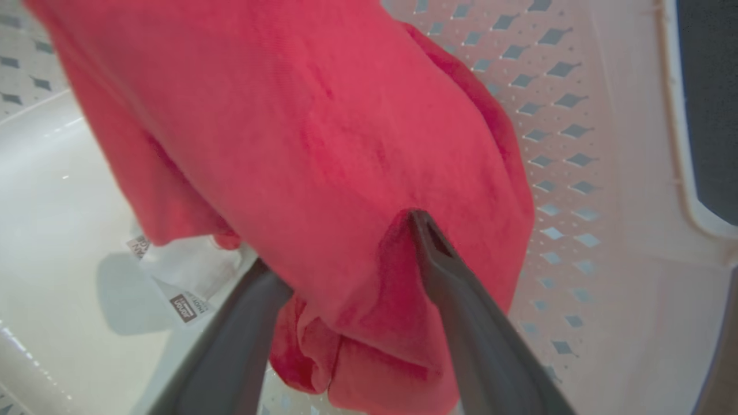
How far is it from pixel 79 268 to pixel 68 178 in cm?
4.5

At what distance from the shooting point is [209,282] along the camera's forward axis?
16.0cm

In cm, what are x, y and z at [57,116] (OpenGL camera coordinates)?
(-14.2, 3.8, -12.2)

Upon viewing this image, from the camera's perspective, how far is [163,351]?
15.4 centimetres

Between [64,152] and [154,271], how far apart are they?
72 millimetres

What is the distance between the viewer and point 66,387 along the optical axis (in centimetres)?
13.8

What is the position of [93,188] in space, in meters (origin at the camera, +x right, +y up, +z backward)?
(-0.136, 0.005, -0.135)

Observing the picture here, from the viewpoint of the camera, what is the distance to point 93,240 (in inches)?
5.39

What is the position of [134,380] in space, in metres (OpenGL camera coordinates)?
(-0.130, -0.102, -0.150)

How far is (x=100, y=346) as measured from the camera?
5.62 inches

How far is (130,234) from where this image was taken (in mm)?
143

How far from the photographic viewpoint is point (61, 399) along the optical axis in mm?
136

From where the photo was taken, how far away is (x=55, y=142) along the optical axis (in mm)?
126

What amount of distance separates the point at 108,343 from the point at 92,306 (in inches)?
0.89

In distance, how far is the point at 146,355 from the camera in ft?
0.497
